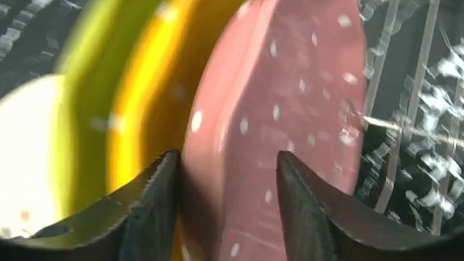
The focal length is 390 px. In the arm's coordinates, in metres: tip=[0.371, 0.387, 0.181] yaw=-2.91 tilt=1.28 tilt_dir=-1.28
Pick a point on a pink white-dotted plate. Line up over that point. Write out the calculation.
Pink white-dotted plate: at (253, 116)
Spot straight below the gripper: (227, 160)
Offset right in the image ≈ 0.013 m
Offset up in the image ≈ 0.008 m
Image right, in the arm's axes = (cos(yaw), sin(yaw)) = (cos(-2.91), sin(-2.91)) = (-0.973, -0.230)
Image up, in the arm's axes = (-sin(yaw), cos(yaw)) = (0.230, -0.973)
Move = offset right × image right + offset up × image up = 0.013 × (-0.973, -0.230) + 0.008 × (0.230, -0.973) = (-0.011, -0.011) m
Target = tip + move = (0.371, 0.387) + (-0.011, -0.011) = (0.360, 0.376) m
Length of the move = √((-0.011)² + (-0.011)²) = 0.016 m
Lined up already (within 0.02 m)? 0.016 < 0.02, so yes
